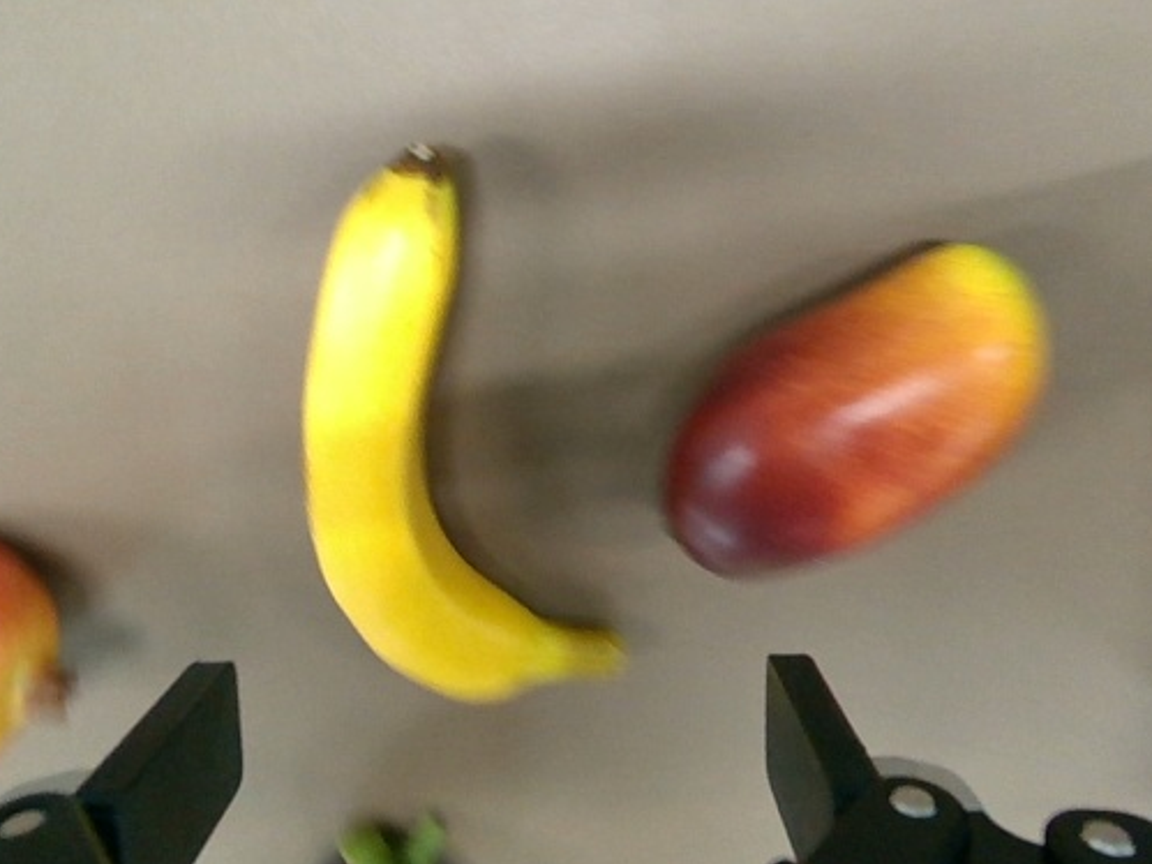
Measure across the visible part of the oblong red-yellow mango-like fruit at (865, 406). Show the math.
Real size ≈ 12.0 cm
Edge pixels: (663, 514), (1043, 313)
Apparent size = √((1043 - 663)² + (514 - 313)²) = 430 px
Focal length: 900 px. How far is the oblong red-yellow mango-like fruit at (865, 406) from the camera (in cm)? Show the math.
Distance = focal length × real size / apparent size = 900 × 12.0 / 430 = 25.1 cm
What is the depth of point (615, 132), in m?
0.264
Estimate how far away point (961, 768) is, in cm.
34.5
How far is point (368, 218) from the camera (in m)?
0.249
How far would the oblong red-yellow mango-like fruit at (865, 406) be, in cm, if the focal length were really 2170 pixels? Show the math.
Distance = focal length × real size / apparent size = 2170 × 12.0 / 430 = 60.6 cm
